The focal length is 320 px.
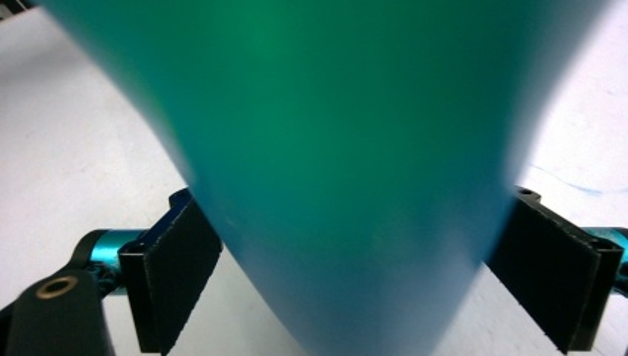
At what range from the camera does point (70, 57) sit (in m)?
0.330

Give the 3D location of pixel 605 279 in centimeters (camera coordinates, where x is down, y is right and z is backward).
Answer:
(1.9, 5.6, -6.1)

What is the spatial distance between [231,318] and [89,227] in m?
0.114

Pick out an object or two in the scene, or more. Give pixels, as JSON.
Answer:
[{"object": "bottle", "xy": [333, 134]}]

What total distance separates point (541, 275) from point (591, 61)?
22.2cm

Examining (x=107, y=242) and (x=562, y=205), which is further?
(x=562, y=205)

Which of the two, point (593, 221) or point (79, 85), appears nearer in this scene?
point (593, 221)

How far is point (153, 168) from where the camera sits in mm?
218

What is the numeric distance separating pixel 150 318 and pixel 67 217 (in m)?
0.185

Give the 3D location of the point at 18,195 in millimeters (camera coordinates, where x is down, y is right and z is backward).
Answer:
(12, -204, -221)

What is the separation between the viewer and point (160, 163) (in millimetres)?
219

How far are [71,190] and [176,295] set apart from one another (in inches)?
7.68

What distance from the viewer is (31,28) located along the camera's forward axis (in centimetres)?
38.8

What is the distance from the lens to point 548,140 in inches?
7.26

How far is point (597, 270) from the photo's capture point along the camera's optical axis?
6.1cm

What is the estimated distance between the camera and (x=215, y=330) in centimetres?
14.9

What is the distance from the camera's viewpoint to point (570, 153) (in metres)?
0.177

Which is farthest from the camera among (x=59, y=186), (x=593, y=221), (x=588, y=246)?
(x=59, y=186)
